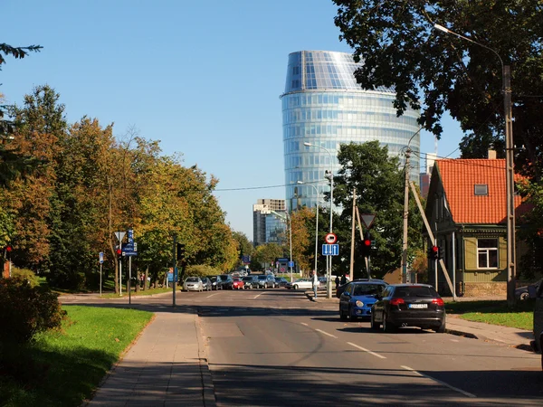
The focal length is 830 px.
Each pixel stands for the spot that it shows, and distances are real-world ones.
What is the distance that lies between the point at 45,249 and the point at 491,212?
3370 cm

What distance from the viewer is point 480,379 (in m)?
13.5

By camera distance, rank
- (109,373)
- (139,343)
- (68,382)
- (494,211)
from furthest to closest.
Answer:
(494,211), (139,343), (109,373), (68,382)

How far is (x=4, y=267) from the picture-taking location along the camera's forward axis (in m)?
62.8

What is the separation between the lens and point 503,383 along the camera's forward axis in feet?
42.2

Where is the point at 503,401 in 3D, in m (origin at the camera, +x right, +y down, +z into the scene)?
(3.10, 2.64, 11.02)

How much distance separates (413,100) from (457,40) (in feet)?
10.6

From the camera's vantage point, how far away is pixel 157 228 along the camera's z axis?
219ft

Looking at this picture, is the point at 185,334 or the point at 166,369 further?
the point at 185,334

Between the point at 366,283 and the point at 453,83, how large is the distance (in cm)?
1021

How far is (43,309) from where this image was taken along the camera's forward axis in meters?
18.4

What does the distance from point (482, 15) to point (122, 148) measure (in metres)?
38.0

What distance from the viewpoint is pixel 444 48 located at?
3384 cm

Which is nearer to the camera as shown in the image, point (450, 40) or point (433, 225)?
point (450, 40)

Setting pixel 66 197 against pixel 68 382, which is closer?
pixel 68 382

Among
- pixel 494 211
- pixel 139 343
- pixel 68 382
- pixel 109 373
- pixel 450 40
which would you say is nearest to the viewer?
pixel 68 382

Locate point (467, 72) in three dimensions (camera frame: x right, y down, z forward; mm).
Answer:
(7998, -5338, 33719)

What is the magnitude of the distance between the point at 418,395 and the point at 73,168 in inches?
2520

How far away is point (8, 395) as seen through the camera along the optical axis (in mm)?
9445

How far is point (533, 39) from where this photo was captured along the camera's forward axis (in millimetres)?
32844

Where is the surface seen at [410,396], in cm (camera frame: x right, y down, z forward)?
(194, 270, 1155)

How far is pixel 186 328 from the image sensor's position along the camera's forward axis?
25938 mm

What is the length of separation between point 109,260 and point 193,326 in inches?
1781
